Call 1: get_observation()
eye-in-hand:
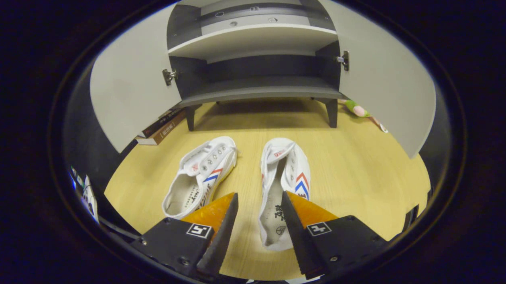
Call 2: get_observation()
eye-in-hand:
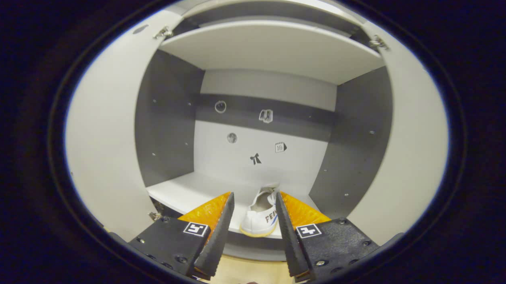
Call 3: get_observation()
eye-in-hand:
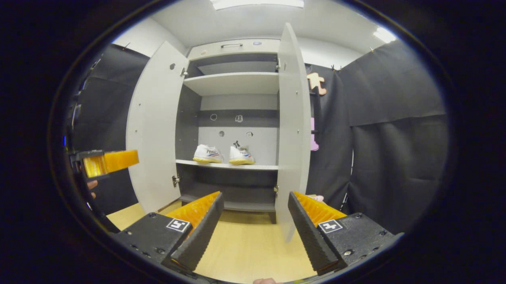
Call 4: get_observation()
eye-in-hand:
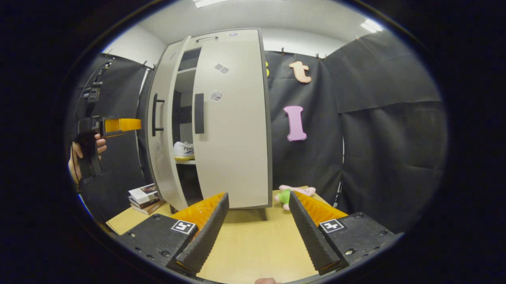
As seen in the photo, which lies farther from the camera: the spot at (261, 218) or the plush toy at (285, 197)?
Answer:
the plush toy at (285, 197)
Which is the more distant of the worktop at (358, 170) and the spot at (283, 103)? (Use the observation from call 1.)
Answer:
the spot at (283, 103)
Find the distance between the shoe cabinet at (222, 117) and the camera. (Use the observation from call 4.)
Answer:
~0.423 metres
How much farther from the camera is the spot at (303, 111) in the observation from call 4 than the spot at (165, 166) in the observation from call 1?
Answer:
0.681 metres
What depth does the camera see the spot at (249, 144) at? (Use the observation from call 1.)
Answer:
~0.303 metres
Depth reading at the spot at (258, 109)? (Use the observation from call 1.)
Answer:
~0.449 metres
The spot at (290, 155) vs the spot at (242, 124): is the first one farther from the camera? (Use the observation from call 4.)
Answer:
yes
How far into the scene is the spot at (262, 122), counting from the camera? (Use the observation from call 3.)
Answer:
~0.752 metres
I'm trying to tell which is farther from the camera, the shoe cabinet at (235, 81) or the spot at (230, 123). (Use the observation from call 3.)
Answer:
the spot at (230, 123)
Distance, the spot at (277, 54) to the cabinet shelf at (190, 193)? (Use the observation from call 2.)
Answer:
~0.485 metres
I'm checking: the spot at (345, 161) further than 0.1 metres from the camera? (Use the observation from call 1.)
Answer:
yes
